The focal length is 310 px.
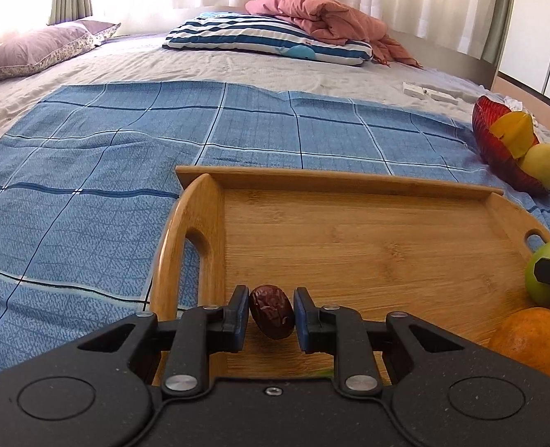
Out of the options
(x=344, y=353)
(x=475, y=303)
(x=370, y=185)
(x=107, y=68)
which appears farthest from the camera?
(x=107, y=68)

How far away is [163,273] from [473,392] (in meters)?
0.140

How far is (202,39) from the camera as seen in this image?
2.768 ft

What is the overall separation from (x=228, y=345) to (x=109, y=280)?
0.123 m

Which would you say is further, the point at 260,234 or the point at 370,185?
the point at 370,185

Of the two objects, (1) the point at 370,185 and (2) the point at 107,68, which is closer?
(1) the point at 370,185

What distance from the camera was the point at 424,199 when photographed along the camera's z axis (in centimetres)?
29.3

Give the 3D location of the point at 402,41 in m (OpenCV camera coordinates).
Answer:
(0.668, -0.947, 1.302)

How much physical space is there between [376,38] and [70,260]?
4.453 feet

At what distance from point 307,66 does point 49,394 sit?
87.6cm

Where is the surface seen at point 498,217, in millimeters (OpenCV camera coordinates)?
(257, -6, 286)

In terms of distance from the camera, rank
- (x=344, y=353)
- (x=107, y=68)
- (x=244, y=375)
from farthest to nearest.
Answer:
(x=107, y=68), (x=244, y=375), (x=344, y=353)

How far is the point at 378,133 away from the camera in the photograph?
42.8 cm

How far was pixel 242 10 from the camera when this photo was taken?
1.157 m

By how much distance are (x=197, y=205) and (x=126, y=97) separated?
1.115 ft

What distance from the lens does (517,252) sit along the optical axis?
0.813ft

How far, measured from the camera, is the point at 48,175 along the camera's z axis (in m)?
0.255

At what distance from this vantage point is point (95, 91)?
1.379ft

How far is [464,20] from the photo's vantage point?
3.884ft

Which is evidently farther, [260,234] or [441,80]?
[441,80]

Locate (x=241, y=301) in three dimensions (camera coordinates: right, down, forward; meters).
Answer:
(-0.014, 0.033, 0.125)

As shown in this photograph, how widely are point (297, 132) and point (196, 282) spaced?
26.4cm

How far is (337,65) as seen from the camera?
0.845 metres
